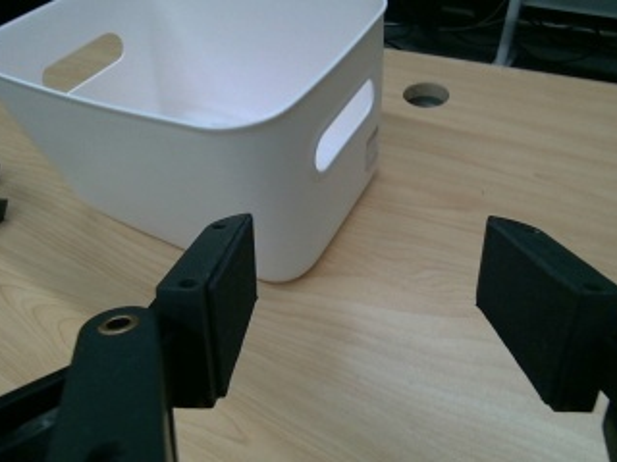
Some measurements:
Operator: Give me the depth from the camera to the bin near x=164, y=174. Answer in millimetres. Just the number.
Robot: 251
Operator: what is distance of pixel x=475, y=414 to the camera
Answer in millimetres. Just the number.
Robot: 238
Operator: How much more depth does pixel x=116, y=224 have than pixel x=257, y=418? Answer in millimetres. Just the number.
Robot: 125
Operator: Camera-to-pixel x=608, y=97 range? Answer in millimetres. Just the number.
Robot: 417
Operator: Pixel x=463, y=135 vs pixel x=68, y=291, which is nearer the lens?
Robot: pixel x=68, y=291
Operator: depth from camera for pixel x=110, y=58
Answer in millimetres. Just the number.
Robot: 590
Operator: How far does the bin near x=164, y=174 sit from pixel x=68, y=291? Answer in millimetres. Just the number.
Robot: 156
